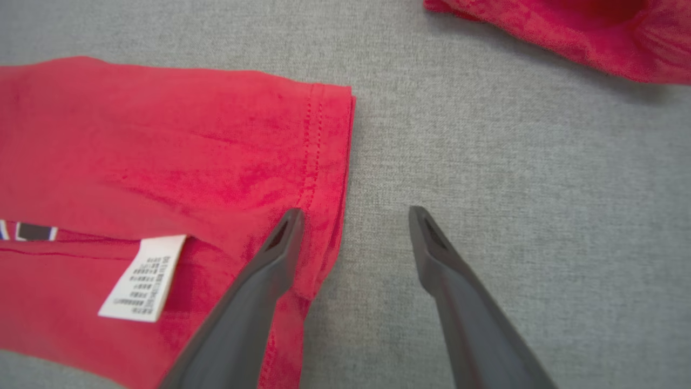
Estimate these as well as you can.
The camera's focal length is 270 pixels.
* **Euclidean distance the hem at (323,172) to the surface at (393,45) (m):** 0.08
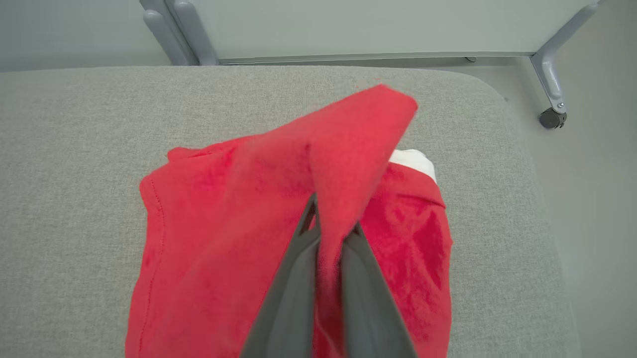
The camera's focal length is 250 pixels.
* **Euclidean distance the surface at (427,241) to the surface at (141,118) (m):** 0.30
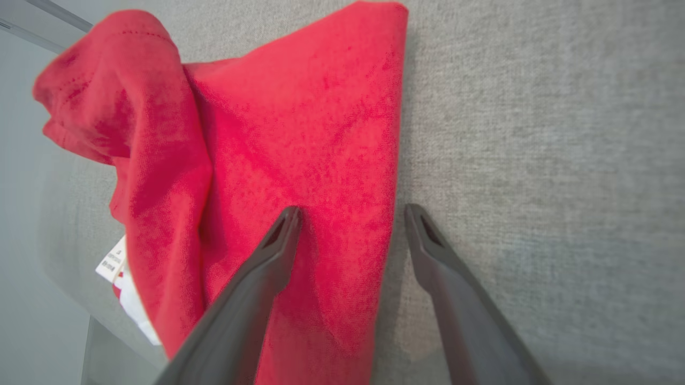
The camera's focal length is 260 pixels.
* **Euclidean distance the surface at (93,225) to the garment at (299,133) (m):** 0.29
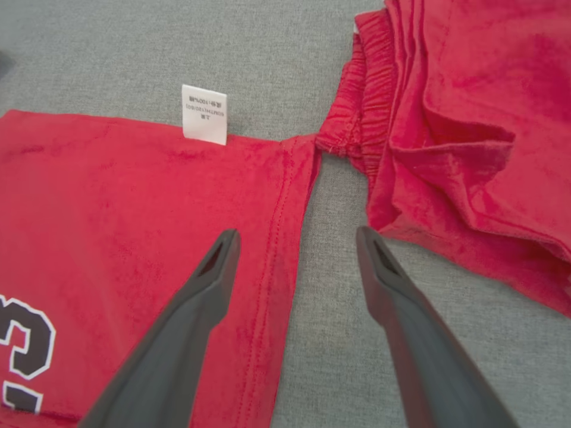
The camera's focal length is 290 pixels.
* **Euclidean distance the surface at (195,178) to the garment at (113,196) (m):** 0.05
